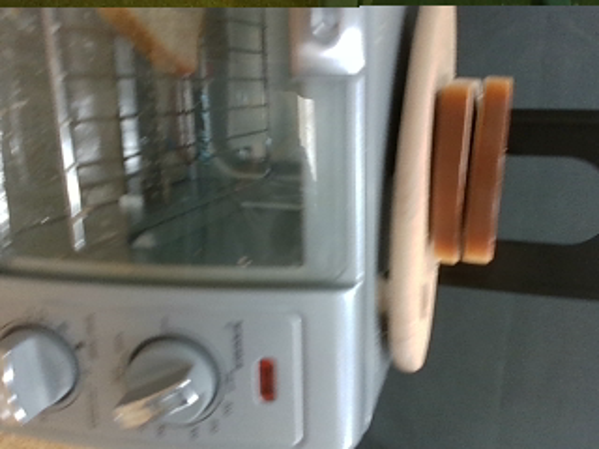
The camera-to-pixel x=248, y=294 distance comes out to 8.9 inches.
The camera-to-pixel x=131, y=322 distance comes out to 9.2 inches.
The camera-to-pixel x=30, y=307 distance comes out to 9.5 inches.
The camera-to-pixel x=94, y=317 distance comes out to 9.3 inches.
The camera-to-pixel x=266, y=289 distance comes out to 8.9 inches.
